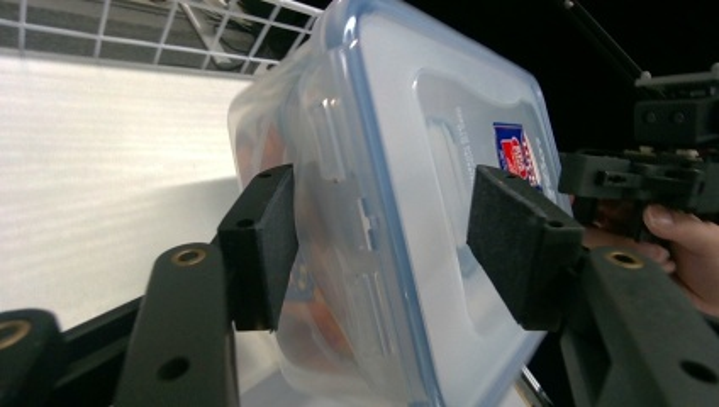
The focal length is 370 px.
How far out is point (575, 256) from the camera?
0.080 m

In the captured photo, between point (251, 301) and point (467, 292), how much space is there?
11.3 cm

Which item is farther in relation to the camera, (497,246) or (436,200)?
(436,200)

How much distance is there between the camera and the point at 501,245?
0.098 m

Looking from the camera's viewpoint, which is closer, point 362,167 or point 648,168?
point 362,167

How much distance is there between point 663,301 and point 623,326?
0.014m

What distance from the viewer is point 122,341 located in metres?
0.070

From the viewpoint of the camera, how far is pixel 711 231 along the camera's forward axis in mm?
242

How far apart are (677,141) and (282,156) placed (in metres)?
0.267

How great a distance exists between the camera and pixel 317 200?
0.129 metres

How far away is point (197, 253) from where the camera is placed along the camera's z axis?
78mm

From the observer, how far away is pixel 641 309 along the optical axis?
61mm

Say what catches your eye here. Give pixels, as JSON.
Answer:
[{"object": "container", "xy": [399, 170]}]

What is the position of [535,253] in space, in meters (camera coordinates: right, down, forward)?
(0.039, 0.011, 0.082)

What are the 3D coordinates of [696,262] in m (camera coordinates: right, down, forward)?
(0.238, 0.041, 0.259)

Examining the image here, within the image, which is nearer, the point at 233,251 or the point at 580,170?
the point at 233,251

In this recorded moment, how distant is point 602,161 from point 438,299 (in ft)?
0.445

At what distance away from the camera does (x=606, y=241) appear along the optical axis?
0.278 m
